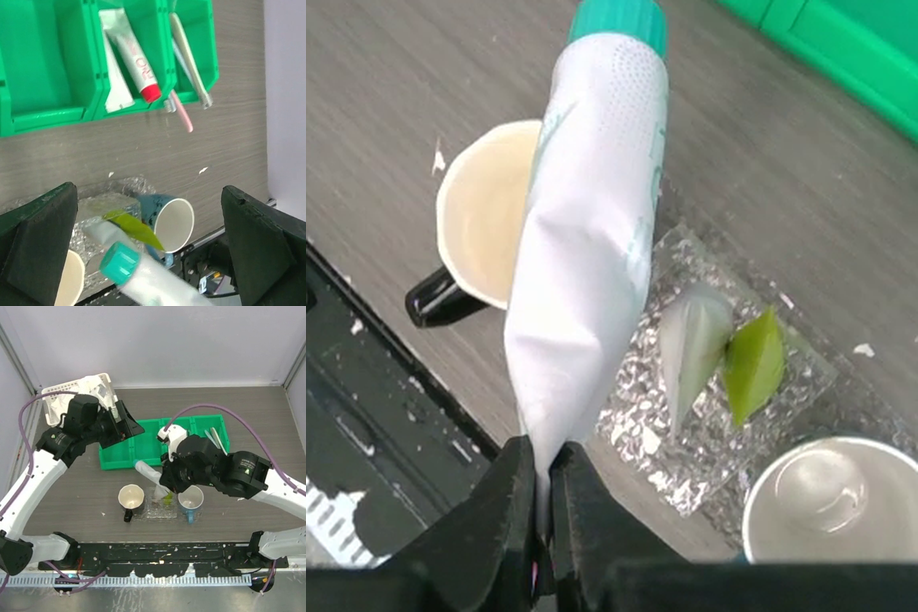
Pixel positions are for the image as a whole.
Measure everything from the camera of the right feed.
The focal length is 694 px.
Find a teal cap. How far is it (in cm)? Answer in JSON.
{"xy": [618, 15], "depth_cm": 17.6}
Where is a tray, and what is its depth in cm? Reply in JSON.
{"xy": [653, 428], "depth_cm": 32.6}
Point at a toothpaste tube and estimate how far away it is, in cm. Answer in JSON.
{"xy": [585, 248], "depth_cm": 15.0}
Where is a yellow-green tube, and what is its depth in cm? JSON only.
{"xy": [757, 362], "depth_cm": 25.3}
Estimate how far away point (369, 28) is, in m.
0.45
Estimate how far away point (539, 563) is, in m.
0.11
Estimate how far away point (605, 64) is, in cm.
16.7
